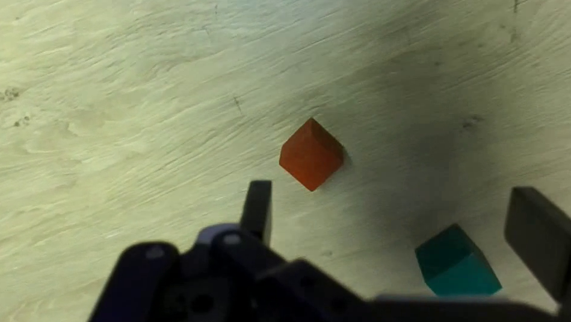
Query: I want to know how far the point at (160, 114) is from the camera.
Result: approximately 395 mm
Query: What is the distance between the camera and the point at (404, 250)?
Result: approximately 438 mm
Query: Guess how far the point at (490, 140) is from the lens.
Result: approximately 387 mm
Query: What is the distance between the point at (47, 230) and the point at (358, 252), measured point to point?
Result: approximately 314 mm
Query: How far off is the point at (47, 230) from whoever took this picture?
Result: approximately 454 mm
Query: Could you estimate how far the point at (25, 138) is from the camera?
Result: approximately 413 mm
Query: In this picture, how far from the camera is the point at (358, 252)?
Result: approximately 441 mm
